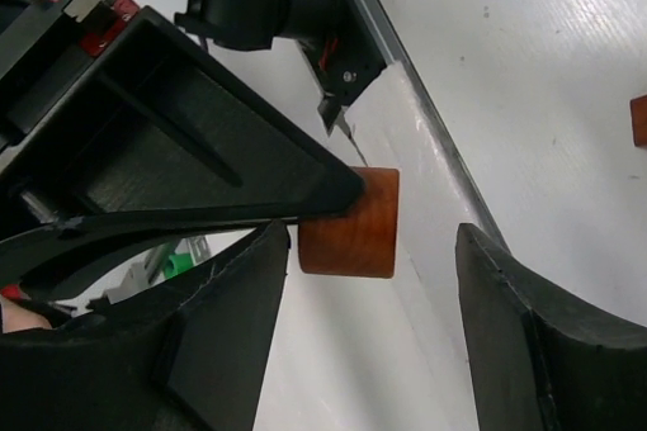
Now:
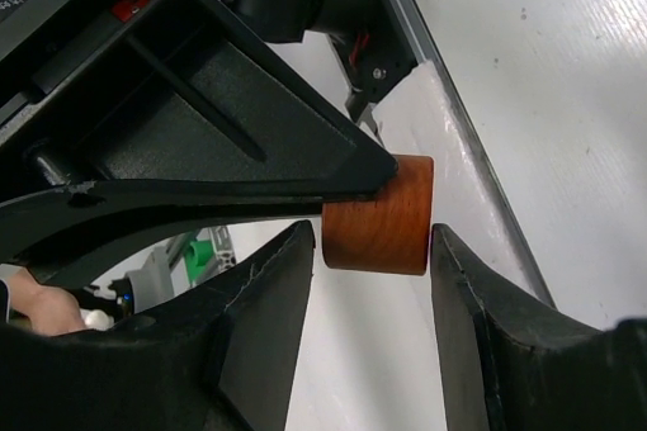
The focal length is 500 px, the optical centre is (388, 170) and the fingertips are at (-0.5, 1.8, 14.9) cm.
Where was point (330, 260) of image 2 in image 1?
[307, 267]
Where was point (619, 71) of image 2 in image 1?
[580, 63]
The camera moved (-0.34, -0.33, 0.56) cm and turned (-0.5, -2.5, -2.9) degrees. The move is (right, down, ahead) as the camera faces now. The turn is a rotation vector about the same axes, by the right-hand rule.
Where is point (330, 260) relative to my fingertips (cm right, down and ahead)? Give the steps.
Match in image 1: (307, 267)
Lens distortion: small
Without the rotation = (307, 267) rotated by (0.5, 2.5, 2.9) degrees = (325, 258)
Disparity in x = 325 - 330 = -5 px, too small to triangulate
Estimated depth ≈ 14.6 cm
Right of the camera = (x - centre x) × depth / focal length = (330 - 388) × 14.6 / 500 = -1.7 cm
Down from the camera = (y - centre y) × depth / focal length = (260 - 170) × 14.6 / 500 = 2.6 cm
From the fingertips = (right, down, depth) - fingertips = (-1.7, 2.6, 14.6) - (-0.5, 1.8, 14.9) = (-1.2, 0.8, -0.3) cm
If I closed now, would that point be between the fingertips? yes
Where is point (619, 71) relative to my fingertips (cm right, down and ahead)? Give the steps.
Match in image 1: (580, 63)
Lens distortion: small
Without the rotation = (580, 63) rotated by (0.5, 2.5, 2.9) degrees = (611, 67)
Disparity in x = 611 - 619 = -8 px, too small to triangulate
Estimated depth ≈ 31.8 cm
Right of the camera ≈ 14.9 cm
Down from the camera ≈ -6.3 cm
From the fingertips = (right, down, depth) - fingertips = (14.9, -6.3, 31.8) - (-0.5, 1.8, 14.9) = (15.4, -8.1, 16.9) cm
If I closed now, would that point be between the fingertips? no
